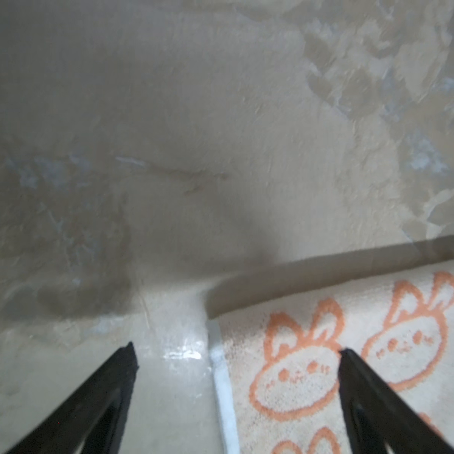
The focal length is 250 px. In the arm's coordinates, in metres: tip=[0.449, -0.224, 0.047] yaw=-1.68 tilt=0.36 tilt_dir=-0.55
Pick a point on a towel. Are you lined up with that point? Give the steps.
Towel: at (437, 354)
Spot straight below the gripper: (226, 332)
Offset right in the image ≈ 0.120 m
Offset up in the image ≈ -0.026 m
Image right, in the arm's axes = (cos(yaw), sin(yaw)) = (cos(-1.68), sin(-1.68)) = (-0.109, -0.994)
Image up, in the arm's axes = (-sin(yaw), cos(yaw)) = (0.994, -0.109)
Move = offset right × image right + offset up × image up = 0.120 × (-0.109, -0.994) + (-0.026) × (0.994, -0.109) = (-0.039, -0.116) m
Goal = tip + move = (0.449, -0.224) + (-0.039, -0.116) = (0.410, -0.340) m
Distance to move = √((-0.039)² + (-0.116)²) = 0.122 m
Lined up (within 0.02 m)? 0.122 ≥ 0.02, so no
